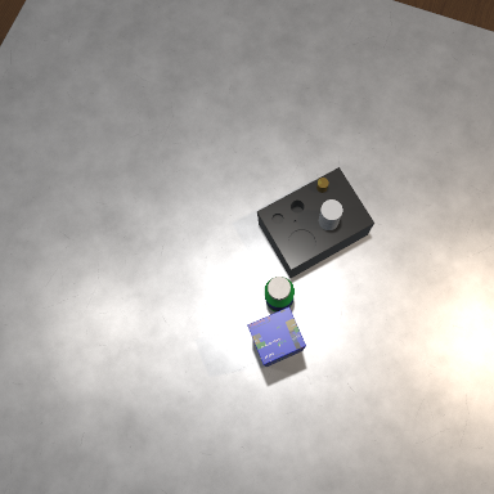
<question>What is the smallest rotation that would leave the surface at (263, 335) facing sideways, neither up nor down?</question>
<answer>90°</answer>
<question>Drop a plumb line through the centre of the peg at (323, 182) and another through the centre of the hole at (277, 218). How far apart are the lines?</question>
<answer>8.0 centimeters</answer>
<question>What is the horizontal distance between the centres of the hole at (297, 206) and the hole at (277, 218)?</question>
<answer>3.4 centimeters</answer>
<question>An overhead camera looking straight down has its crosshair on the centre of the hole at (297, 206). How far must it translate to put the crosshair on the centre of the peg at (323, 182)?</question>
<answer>4.7 centimeters</answer>
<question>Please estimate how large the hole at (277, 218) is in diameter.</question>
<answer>1.6 centimeters</answer>
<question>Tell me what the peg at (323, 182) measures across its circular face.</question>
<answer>1.6 centimeters</answer>
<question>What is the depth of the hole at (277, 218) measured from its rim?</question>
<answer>0.8 centimeters</answer>
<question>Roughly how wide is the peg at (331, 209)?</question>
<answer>2.9 centimeters</answer>
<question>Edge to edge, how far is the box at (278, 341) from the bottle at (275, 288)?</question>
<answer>1.1 centimeters</answer>
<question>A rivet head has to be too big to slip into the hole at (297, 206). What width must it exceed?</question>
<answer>2.0 centimeters</answer>
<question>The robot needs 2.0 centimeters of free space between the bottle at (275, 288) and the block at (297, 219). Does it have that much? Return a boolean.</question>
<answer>false</answer>
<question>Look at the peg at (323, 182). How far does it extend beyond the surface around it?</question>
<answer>2.0 centimeters</answer>
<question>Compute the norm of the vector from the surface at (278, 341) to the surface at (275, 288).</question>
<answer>7.8 centimeters</answer>
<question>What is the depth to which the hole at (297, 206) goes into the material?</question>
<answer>2.9 centimeters</answer>
